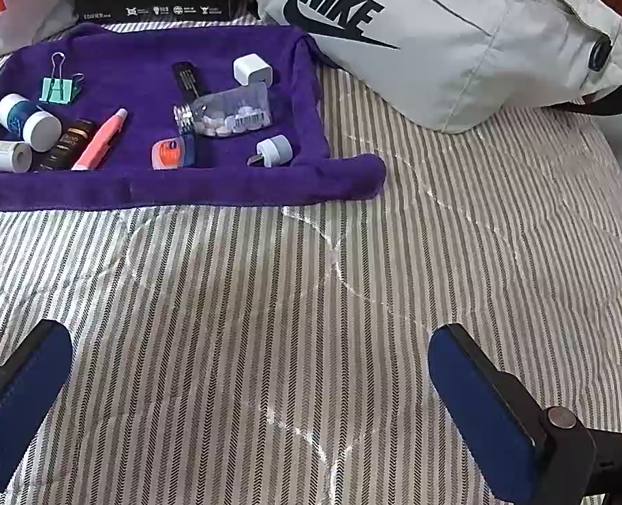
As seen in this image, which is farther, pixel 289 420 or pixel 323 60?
pixel 323 60

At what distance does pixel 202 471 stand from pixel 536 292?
269 millimetres

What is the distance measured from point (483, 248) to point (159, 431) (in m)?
0.27

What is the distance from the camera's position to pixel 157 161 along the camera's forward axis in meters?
0.30

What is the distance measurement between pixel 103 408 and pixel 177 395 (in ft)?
0.16

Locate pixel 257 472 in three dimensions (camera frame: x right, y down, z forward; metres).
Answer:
(-0.027, 0.129, 0.219)

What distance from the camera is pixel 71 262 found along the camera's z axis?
27.4 centimetres

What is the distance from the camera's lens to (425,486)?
0.22 m

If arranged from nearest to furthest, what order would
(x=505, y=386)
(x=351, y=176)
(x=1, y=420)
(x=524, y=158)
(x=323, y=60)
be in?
(x=1, y=420) < (x=505, y=386) < (x=351, y=176) < (x=524, y=158) < (x=323, y=60)

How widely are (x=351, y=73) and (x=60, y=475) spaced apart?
421mm

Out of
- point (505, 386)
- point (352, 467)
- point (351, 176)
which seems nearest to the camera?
point (505, 386)

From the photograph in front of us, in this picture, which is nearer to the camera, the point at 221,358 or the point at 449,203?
the point at 221,358

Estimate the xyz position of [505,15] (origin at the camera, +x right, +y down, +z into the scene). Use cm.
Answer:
(15.7, -17.4, 26.0)

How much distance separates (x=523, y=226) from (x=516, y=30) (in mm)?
162

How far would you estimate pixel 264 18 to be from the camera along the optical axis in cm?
43.2

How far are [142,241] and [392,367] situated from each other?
197 millimetres

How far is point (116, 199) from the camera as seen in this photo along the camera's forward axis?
0.29 metres

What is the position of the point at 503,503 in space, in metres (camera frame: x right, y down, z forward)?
(0.130, 0.165, 0.217)

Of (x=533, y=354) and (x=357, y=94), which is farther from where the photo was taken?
(x=357, y=94)

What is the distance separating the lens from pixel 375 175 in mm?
305

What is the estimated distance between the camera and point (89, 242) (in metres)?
0.28

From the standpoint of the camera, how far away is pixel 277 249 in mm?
299

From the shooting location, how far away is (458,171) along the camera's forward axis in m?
0.35
